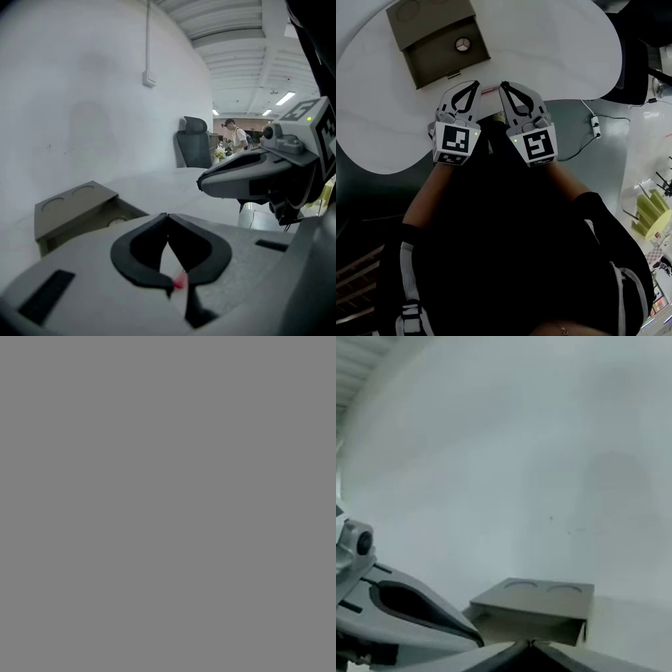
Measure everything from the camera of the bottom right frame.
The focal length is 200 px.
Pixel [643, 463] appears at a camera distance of 40.3 cm.
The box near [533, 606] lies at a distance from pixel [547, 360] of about 68.9 cm.
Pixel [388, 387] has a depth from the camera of 133.5 cm.
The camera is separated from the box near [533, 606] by 34.1 cm.
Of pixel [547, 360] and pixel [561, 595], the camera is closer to pixel [561, 595].
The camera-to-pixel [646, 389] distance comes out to 40.2 cm.
